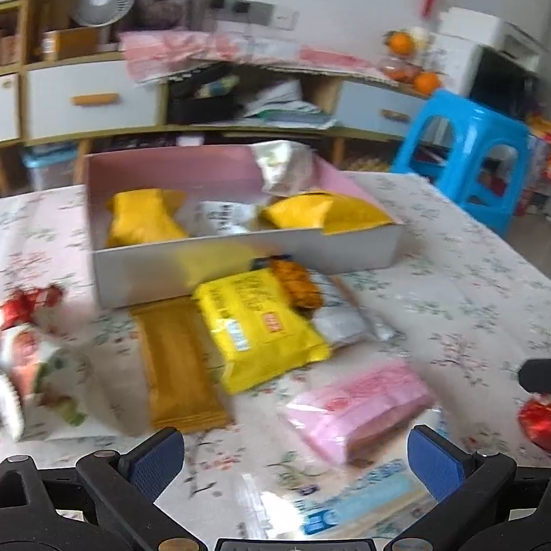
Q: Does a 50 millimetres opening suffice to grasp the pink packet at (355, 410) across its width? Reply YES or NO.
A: YES
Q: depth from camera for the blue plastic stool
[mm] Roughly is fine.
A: 977
